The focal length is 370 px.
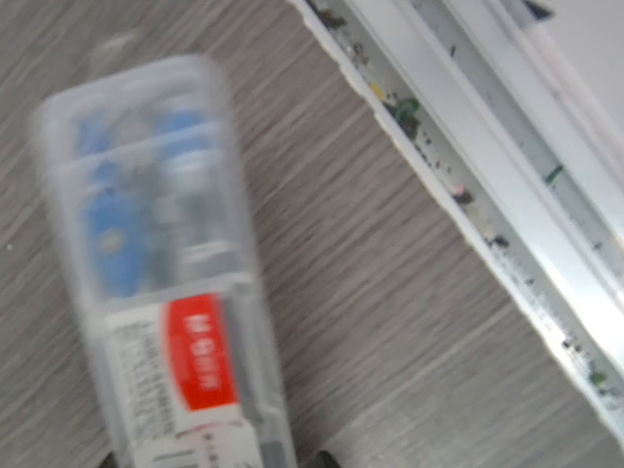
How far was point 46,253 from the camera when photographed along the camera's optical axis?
0.283 ft

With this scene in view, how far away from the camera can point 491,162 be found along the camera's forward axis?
108mm

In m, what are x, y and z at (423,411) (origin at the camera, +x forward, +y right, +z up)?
(0.102, 0.028, -0.044)

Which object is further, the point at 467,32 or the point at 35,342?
the point at 467,32

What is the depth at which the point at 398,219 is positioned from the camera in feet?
0.33

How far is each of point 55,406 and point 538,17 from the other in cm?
16.3

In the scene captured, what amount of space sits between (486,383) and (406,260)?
0.118 ft

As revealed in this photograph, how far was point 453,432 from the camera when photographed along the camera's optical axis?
0.10m

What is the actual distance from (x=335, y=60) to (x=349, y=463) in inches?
3.86

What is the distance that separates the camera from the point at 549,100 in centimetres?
11.5

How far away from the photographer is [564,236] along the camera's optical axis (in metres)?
0.11

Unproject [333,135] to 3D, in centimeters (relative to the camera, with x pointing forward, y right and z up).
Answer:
(9.8, 0.4, 2.3)

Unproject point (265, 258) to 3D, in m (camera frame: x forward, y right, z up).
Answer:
(0.095, -0.013, -0.006)

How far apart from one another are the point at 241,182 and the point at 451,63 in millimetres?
61

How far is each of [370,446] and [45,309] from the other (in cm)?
9.5

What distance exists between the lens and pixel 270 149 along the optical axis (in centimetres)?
9.5

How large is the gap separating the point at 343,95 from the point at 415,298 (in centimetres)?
5.1

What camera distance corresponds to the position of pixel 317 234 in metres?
0.10

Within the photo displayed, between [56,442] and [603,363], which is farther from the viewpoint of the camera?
[603,363]

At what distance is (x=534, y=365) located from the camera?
10.6 cm

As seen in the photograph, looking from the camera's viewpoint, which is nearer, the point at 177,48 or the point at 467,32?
the point at 177,48
